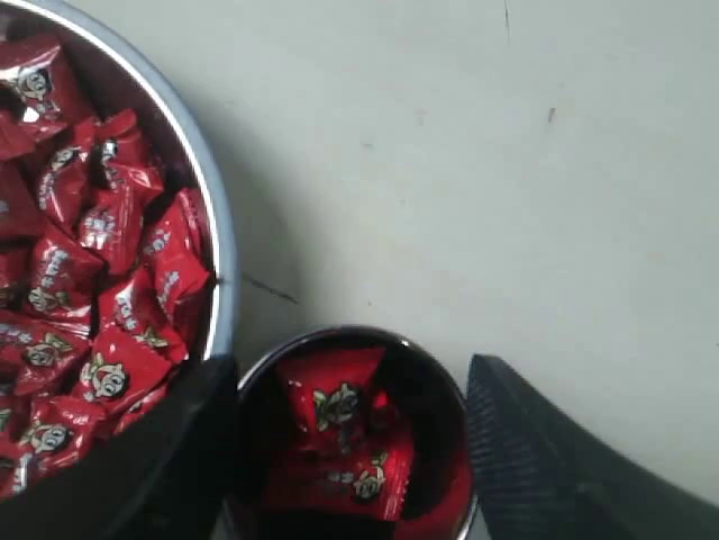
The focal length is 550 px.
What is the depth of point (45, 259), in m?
0.197
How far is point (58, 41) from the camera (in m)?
0.206
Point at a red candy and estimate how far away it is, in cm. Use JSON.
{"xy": [65, 269], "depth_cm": 19.7}
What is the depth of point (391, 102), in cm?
24.3
